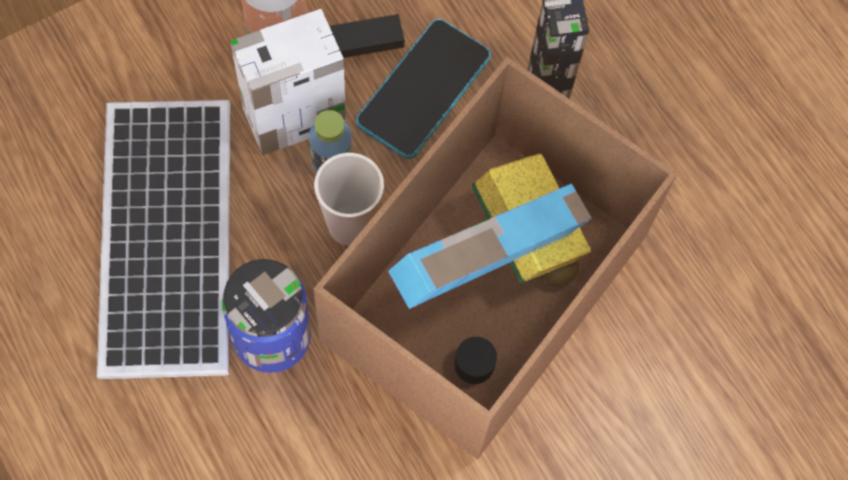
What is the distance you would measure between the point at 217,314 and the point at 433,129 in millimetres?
305

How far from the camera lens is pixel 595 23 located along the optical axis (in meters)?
1.647

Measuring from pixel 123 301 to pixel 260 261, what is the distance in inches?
7.39

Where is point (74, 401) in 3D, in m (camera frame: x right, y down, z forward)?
(-0.349, 0.161, 1.480)

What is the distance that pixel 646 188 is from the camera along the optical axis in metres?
1.457

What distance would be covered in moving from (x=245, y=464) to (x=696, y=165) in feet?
1.875

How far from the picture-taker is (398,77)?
1607 mm

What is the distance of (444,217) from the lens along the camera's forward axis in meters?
1.558

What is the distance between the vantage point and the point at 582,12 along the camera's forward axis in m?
1.427

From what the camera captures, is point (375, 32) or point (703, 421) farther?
point (375, 32)

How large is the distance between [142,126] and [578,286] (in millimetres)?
488

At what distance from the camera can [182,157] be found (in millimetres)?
1557

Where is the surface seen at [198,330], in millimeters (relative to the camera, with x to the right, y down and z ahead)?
(-227, 91, 1492)

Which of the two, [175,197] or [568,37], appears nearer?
[568,37]

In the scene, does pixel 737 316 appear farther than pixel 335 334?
Yes

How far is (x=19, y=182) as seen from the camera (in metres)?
1.559

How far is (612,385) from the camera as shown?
4.935 feet
